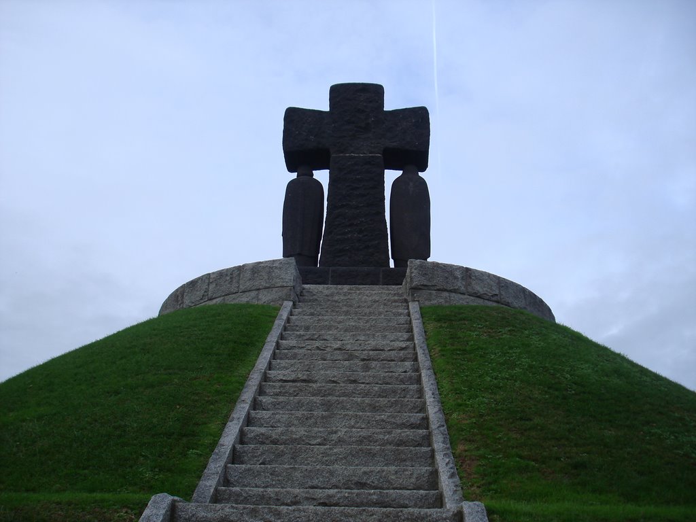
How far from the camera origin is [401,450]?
7863 mm

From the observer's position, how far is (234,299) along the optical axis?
1402 centimetres

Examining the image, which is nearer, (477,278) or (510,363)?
(510,363)

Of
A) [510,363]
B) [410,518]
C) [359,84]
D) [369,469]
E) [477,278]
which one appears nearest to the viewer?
[410,518]

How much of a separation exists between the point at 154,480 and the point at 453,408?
3307mm

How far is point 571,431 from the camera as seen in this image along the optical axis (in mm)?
8359

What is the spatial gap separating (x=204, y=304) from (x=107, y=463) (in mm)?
6575

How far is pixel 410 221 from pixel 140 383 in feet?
24.3

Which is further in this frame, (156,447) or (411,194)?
(411,194)

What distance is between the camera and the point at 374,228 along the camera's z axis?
15.7 metres

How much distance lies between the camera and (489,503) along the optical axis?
21.1ft

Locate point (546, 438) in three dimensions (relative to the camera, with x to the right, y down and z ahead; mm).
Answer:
(2005, 1792, 8164)

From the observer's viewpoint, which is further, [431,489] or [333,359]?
[333,359]

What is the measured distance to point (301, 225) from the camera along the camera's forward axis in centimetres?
1572

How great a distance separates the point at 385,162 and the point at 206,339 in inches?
270

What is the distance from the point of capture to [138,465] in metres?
7.46

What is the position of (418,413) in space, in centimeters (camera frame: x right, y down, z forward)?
(76, 166, 877)

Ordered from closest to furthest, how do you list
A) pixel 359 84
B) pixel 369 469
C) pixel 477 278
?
pixel 369 469
pixel 477 278
pixel 359 84

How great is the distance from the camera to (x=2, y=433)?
8.34 m

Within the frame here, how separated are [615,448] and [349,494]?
286 centimetres

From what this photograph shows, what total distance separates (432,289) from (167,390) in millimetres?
5407

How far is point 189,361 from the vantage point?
10.3 metres

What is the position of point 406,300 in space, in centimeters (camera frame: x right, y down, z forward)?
(95, 64, 1324)
